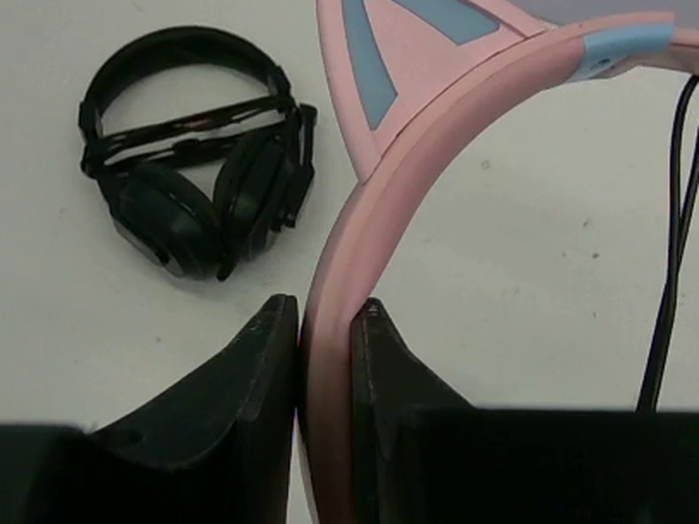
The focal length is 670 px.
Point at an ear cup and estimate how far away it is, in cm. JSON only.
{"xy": [160, 210], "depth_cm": 42.3}
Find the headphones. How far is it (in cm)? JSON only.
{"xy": [194, 236], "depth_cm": 42.2}
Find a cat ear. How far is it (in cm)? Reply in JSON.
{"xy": [404, 26], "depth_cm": 14.3}
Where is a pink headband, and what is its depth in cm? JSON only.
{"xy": [454, 83], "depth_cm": 14.1}
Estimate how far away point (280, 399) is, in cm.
11.0
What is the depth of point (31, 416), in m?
0.432
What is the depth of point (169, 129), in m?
0.471
